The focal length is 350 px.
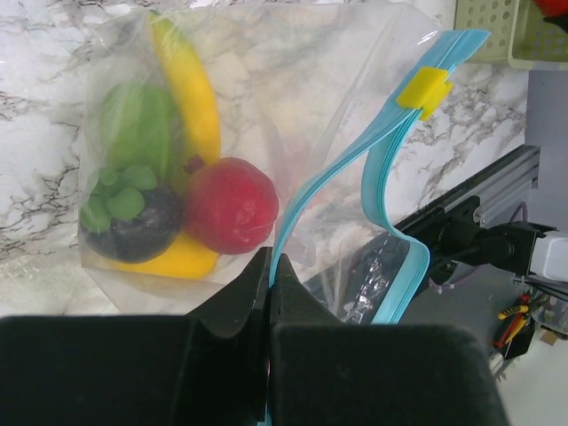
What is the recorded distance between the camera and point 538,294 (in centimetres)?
85.2

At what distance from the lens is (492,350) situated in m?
0.834

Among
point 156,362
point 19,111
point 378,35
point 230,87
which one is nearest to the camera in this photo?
point 156,362

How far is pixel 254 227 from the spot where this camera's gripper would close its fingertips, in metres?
0.117

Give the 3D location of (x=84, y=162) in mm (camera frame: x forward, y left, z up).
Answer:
(276, 161, 43)

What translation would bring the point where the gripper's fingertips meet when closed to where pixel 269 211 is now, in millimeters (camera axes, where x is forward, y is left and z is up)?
(121, 7, 23)

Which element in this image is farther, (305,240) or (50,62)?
(305,240)

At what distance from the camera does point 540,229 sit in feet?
1.523

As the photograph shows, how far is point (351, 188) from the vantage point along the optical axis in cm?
43.7

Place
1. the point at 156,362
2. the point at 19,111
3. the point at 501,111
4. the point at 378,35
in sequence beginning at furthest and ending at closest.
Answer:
the point at 501,111, the point at 378,35, the point at 19,111, the point at 156,362

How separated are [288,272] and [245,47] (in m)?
0.276

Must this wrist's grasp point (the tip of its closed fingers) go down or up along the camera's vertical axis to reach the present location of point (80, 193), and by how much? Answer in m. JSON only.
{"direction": "up", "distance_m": 0.038}

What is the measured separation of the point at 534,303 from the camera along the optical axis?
83.5cm

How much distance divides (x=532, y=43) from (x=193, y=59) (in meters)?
0.564

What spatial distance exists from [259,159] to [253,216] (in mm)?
112

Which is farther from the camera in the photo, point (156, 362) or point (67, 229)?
point (67, 229)

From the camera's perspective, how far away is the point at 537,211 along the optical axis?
74.3cm

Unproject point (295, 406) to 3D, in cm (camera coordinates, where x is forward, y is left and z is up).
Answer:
(2.8, -0.1, -1.6)

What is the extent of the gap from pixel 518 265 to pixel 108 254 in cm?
49.1

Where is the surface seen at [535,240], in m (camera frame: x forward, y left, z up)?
(0.446, -0.323, -0.031)

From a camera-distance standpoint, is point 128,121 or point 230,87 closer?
point 128,121

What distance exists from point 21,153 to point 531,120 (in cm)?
80.5

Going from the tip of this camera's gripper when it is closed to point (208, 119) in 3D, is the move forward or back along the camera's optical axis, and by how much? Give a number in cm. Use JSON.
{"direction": "forward", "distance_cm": 15.8}

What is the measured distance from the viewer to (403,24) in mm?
420

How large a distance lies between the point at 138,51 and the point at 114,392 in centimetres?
30.6

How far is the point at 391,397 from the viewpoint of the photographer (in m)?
0.029

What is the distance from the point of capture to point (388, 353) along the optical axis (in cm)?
3.1
